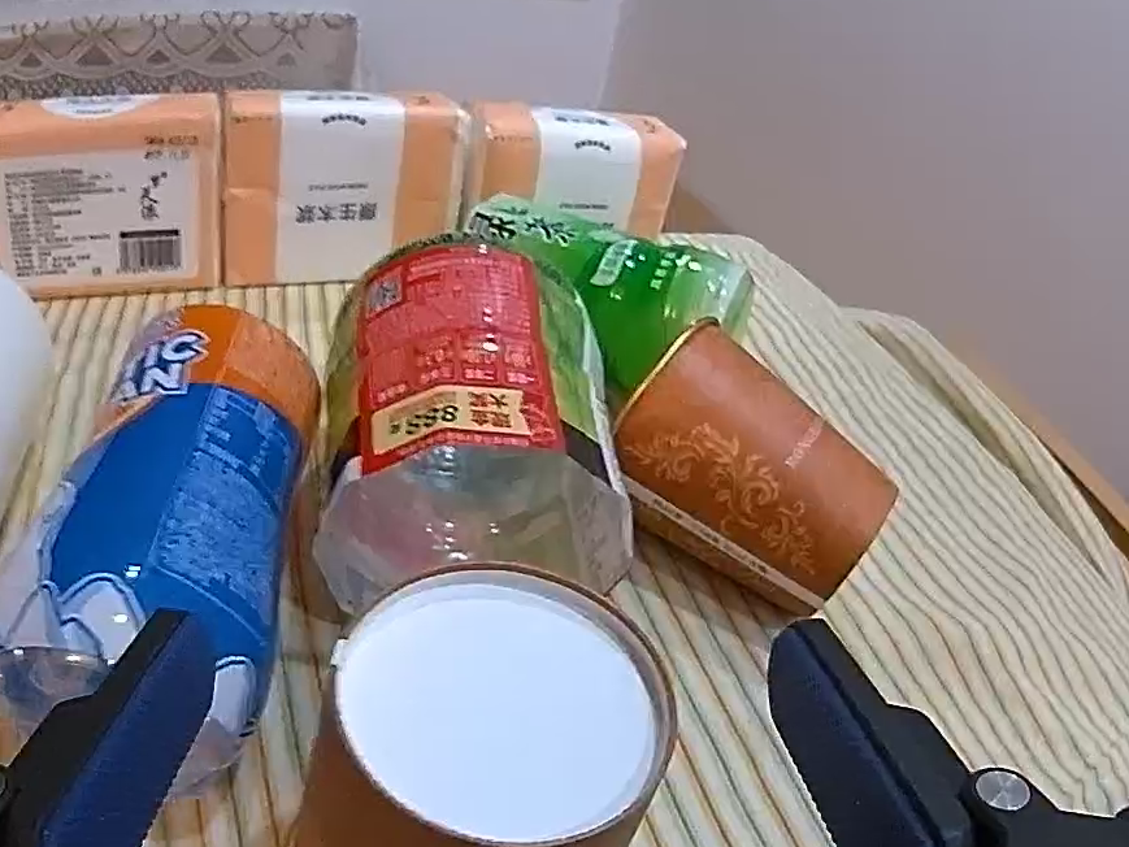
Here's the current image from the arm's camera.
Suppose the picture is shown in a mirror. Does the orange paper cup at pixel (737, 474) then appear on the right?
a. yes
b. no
b
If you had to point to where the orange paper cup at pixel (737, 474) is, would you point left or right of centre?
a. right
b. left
a
